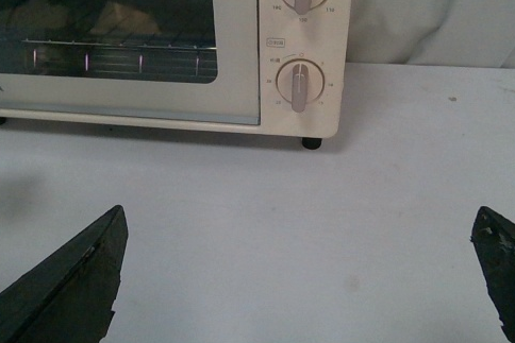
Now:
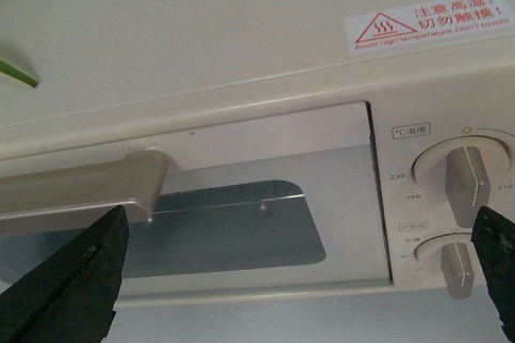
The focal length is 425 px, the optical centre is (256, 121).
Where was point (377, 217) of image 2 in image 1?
[254, 29]
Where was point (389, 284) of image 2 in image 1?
[258, 123]
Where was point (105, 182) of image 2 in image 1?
out of view
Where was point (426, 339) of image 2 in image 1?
[274, 175]
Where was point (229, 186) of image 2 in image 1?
out of view
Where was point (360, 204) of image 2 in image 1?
[245, 11]
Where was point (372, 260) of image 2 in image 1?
[248, 86]
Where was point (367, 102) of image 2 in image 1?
out of view
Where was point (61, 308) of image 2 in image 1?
on the gripper
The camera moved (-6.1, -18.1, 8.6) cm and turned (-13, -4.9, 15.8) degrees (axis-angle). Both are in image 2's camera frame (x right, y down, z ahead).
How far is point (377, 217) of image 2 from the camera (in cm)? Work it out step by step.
Match in image 1: (254, 29)
Lens distortion: small
Without the rotation = (254, 29) rotated by (13, 4.9, -15.8) degrees = (250, -79)
Parallax in y = -79 − 217 = -296 px
Pixels from centre = -79 − 121 = -200 px
Depth = (focal length × move down − pixels from centre × move ahead) / parallax = (425 × (-18.1) − (-200) × 8.6) / (-296) = (-7692.5 − (-1720)) / (-296) = -5972.5 / (-296) = 20.2 cm
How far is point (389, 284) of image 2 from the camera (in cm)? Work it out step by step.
Match in image 1: (258, 123)
Lens distortion: small
Without the rotation = (258, 123) rotated by (13, 4.9, -15.8) degrees = (282, 20)
Parallax in y = 20 − 284 = -264 px
Pixels from centre = 20 − 121 = -101 px
Depth = (focal length × move down − pixels from centre × move ahead) / parallax = (425 × (-18.1) − (-101) × 8.6) / (-264) = (-7692.5 − (-868.6)) / (-264) = -6823.9 / (-264) = 25.8 cm
